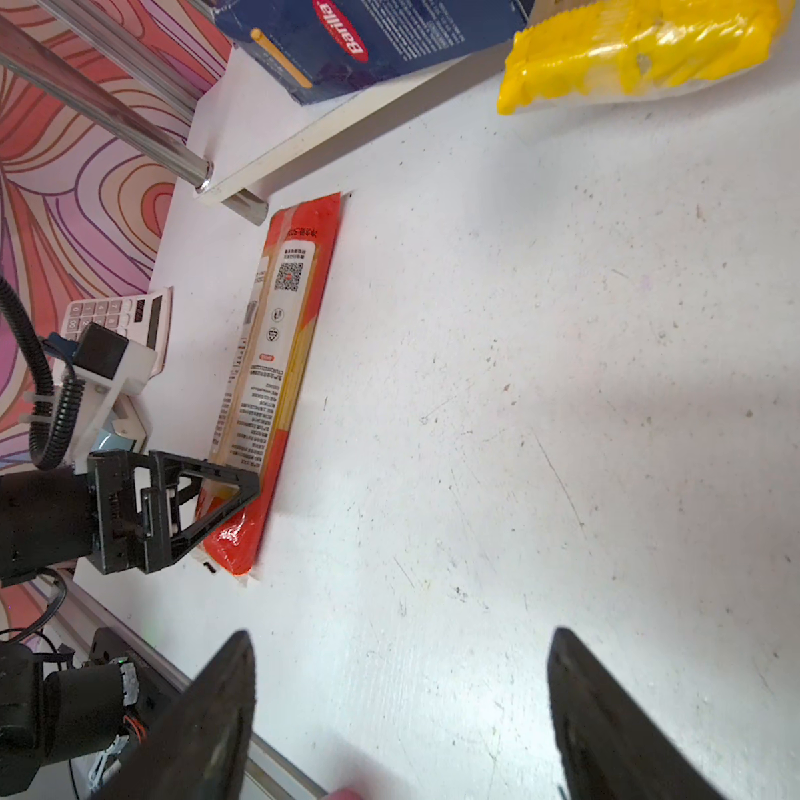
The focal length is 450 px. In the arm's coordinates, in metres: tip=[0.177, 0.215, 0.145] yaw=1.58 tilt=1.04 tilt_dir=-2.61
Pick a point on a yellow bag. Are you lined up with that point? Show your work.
Yellow bag: pixel (612, 51)
Spot straight below the gripper: (595, 619)
Offset right in the image: about 0.063 m
Offset up in the image: about 0.168 m
Image right, in the arm's axes = (cos(yaw), sin(yaw)) = (cos(1.58), sin(1.58)) = (-0.009, 1.000)
Image up, in the arm's axes = (-sin(yaw), cos(yaw)) = (-1.000, -0.009)
Move = offset right * image right + offset up * image up = 0.063 * (-0.009, 1.000) + 0.168 * (-1.000, -0.009) = (-0.169, 0.061) m
New position = tip + move = (0.177, 0.215) + (-0.169, 0.061) = (0.008, 0.276) m
Length of the move = sqrt((-0.169)^2 + 0.061^2) = 0.180 m
Lined up (within 0.02 m)? 0.180 >= 0.02, so no
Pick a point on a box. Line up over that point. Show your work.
Box: pixel (332, 45)
Spot straight below the gripper: (595, 619)
Offset right in the image: about -0.063 m
Offset up in the image: about 0.283 m
Image right, in the arm's axes = (cos(yaw), sin(yaw)) = (cos(1.58), sin(1.58)) = (-0.009, 1.000)
Image up, in the arm's axes = (-sin(yaw), cos(yaw)) = (-1.000, -0.009)
Move = offset right * image right + offset up * image up = -0.063 * (-0.009, 1.000) + 0.283 * (-1.000, -0.009) = (-0.282, -0.066) m
New position = tip + move = (0.177, 0.215) + (-0.282, -0.066) = (-0.105, 0.149) m
Length of the move = sqrt((-0.282)^2 + (-0.066)^2) = 0.290 m
Lined up to begin with (within 0.02 m)? 0.290 >= 0.02, so no
